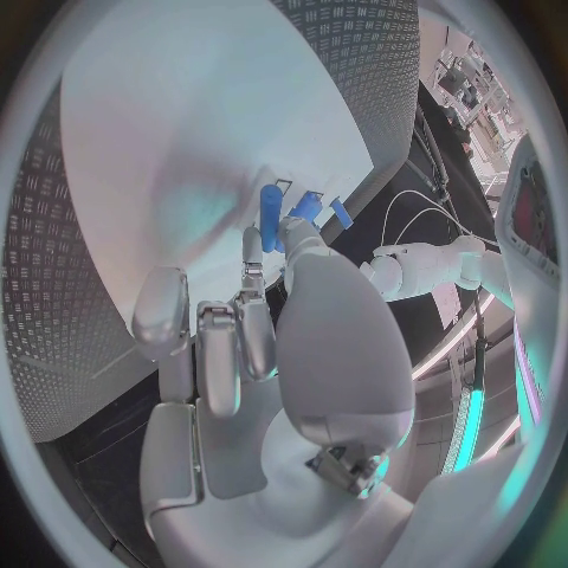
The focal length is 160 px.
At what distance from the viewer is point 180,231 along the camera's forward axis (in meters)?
0.10

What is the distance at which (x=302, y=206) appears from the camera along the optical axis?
13.6 cm

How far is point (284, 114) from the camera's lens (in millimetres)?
77

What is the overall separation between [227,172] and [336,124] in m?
0.10

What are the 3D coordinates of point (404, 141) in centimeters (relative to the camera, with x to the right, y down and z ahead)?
(27.3, -24.8, 23.2)

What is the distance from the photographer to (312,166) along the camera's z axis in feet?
0.45

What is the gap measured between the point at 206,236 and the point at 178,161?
0.200 ft

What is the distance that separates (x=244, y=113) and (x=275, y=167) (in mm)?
48

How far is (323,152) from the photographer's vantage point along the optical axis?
12.9 cm

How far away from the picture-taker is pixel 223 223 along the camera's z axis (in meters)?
0.12

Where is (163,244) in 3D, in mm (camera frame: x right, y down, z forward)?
(-78, -21, 92)

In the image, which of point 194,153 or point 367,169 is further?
point 367,169

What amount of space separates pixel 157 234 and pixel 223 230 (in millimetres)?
55

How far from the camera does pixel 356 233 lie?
0.68m

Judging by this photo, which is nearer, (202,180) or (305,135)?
(202,180)

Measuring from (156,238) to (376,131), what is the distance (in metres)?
0.26

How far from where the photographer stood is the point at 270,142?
89 millimetres

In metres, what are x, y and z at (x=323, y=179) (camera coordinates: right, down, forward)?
(0.053, -0.098, 0.169)

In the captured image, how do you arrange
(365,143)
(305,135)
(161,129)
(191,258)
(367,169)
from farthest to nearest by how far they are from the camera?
1. (367,169)
2. (365,143)
3. (191,258)
4. (305,135)
5. (161,129)

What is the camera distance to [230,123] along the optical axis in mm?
63

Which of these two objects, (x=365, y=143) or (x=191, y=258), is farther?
(x=365, y=143)

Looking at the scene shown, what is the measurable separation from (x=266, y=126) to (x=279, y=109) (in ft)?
0.04

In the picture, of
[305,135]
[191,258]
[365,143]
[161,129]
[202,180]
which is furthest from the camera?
[365,143]
